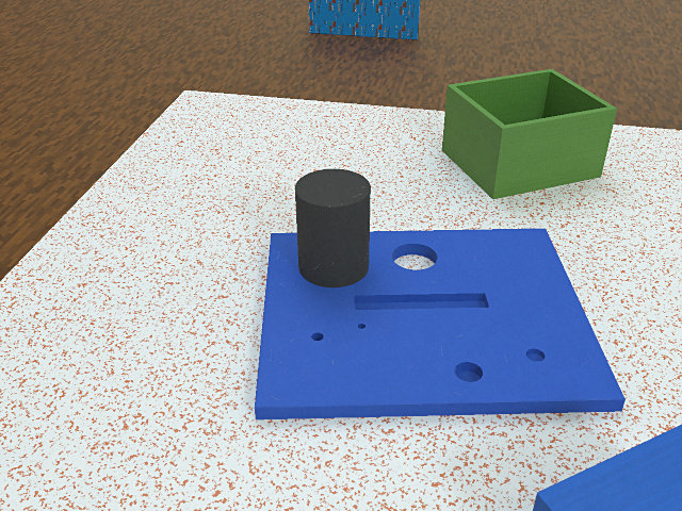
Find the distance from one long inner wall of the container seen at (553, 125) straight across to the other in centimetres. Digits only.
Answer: 7
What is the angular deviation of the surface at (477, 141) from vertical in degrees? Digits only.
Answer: 0
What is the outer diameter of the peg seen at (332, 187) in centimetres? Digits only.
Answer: 4
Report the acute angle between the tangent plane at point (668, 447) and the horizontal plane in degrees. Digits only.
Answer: 0
